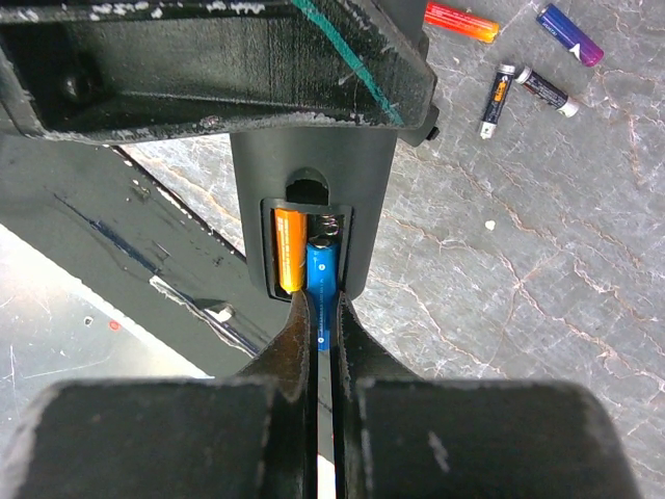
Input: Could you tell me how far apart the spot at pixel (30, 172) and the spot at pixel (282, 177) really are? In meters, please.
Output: ~0.273 m
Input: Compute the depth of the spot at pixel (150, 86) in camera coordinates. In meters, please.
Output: ~0.083 m
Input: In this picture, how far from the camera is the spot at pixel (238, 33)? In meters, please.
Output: ~0.076 m
